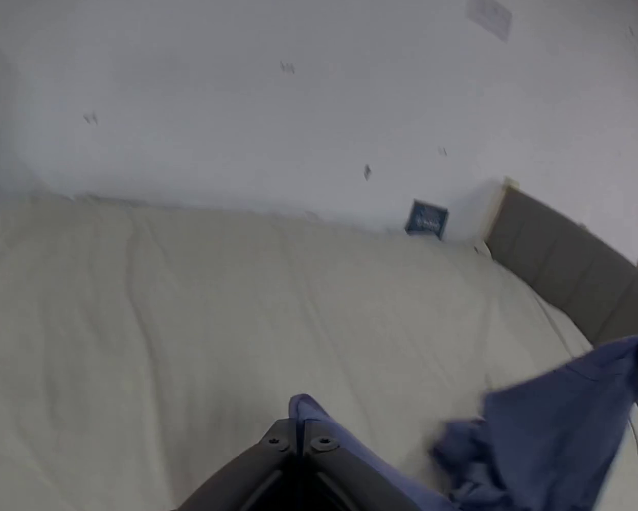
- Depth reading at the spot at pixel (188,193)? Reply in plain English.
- 93.3 cm from the camera.
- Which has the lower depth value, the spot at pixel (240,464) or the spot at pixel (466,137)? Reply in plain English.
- Looks like the spot at pixel (240,464).
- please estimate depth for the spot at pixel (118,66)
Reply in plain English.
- Around 67.7 cm.
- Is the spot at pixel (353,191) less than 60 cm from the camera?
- no
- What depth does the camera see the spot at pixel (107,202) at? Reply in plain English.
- 73.1 cm from the camera.
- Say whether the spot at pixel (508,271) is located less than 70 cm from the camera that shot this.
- no
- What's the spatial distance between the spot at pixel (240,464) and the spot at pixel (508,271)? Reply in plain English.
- About 114.8 cm apart.
